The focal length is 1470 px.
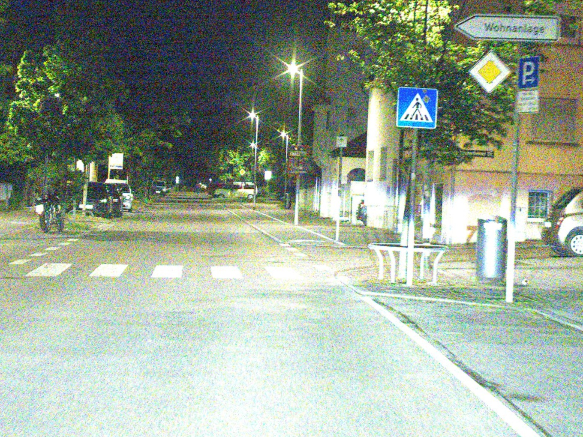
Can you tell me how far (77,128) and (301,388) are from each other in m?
34.9

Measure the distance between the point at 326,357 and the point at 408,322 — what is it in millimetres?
3755

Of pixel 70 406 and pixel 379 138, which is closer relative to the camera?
pixel 70 406

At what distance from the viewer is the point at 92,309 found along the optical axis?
57.3ft

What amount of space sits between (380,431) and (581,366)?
4256 millimetres

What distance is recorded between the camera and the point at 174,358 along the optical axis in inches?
506

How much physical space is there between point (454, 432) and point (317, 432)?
0.86 meters

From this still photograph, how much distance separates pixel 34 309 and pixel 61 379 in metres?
6.16

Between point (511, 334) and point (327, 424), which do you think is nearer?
point (327, 424)

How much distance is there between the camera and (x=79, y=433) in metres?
8.97

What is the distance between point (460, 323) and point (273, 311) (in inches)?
94.9

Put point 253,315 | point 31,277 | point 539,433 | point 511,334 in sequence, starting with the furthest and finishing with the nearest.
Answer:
1. point 31,277
2. point 253,315
3. point 511,334
4. point 539,433

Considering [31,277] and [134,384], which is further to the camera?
[31,277]

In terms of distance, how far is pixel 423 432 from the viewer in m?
9.32

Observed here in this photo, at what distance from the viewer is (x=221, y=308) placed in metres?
17.9

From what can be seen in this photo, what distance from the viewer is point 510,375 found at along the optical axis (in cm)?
1220

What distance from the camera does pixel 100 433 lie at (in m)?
8.96

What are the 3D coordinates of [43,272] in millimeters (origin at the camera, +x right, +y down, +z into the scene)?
(-4072, 878, 24116)

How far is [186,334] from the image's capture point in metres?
15.0

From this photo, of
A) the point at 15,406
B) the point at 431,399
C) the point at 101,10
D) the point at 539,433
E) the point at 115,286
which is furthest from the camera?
the point at 101,10

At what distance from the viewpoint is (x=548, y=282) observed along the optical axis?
23908mm

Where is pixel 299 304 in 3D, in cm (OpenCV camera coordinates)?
(11, 110, 1886)

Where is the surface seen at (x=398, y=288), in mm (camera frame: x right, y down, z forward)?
(1560, 1029, 21534)
